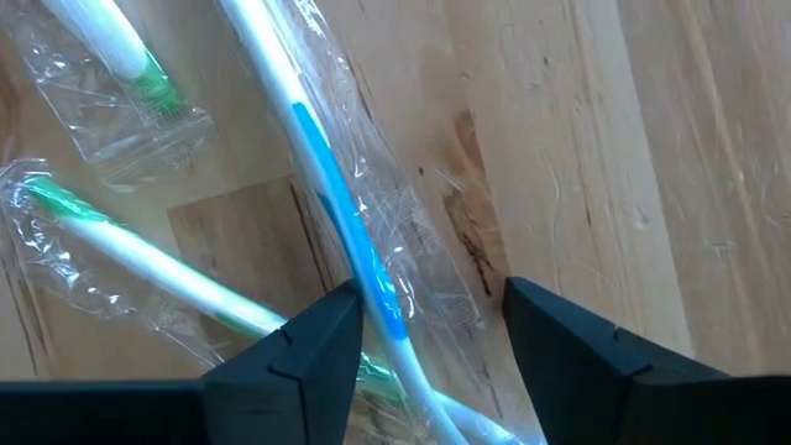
To line up with the toothbrush at (94, 20), the gripper must shift left.
The camera's distance to the toothbrush at (94, 20) comes out to 3.9in.
The up/down offset of the toothbrush at (94, 20) from the tool axis, in the gripper frame, is 2.7in up.
